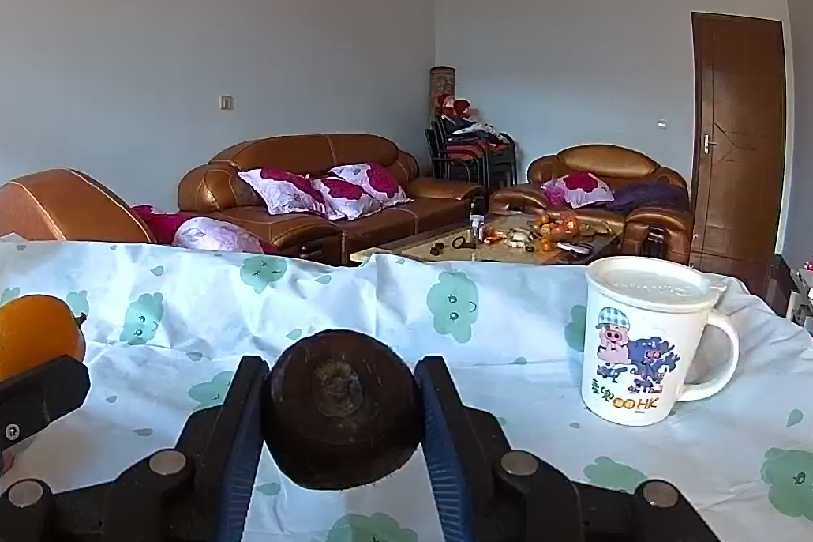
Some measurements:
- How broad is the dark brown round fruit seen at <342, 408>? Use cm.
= 3.5
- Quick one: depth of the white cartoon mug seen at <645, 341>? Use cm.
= 25.1
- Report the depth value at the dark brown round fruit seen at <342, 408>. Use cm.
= 10.4
